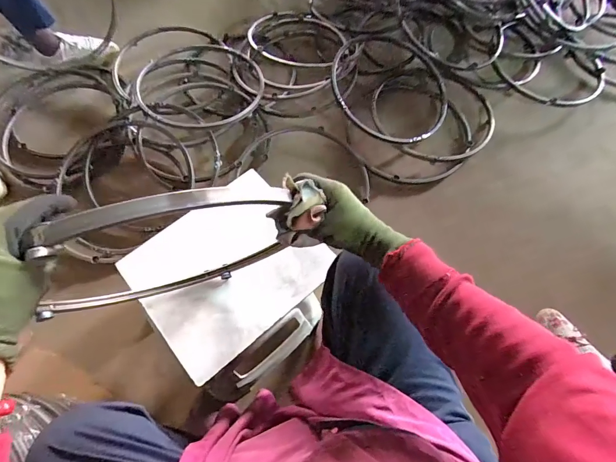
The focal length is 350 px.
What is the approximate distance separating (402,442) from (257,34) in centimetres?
129.1

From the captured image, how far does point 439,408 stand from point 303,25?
1.287 meters

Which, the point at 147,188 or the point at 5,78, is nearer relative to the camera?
the point at 147,188

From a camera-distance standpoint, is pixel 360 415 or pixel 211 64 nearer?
pixel 360 415

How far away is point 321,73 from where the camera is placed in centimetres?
119.2

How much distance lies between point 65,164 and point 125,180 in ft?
0.555

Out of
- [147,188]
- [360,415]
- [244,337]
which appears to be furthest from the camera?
[147,188]

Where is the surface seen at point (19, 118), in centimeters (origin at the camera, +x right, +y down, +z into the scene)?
(-93.1, -36.4, 113.1)

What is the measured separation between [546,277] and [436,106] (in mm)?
792

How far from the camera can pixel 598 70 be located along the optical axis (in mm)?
1197

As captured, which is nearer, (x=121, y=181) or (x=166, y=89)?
(x=121, y=181)

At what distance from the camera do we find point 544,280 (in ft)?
4.469

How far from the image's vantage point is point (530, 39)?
1.215 m

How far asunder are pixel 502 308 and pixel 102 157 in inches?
43.36

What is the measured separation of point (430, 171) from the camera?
1.104 meters

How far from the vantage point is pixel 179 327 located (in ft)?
2.000

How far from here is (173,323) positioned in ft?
2.007

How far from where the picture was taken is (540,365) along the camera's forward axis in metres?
0.271

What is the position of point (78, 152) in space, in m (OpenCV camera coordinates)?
(-0.658, -0.225, 1.006)

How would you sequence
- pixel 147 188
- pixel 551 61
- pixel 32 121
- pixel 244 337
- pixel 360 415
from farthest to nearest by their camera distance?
pixel 551 61, pixel 32 121, pixel 147 188, pixel 244 337, pixel 360 415

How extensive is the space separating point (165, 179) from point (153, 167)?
2.31 inches

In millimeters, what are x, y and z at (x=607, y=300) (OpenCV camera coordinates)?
(1021, 237, 1194)

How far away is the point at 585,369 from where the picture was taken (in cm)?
25.9
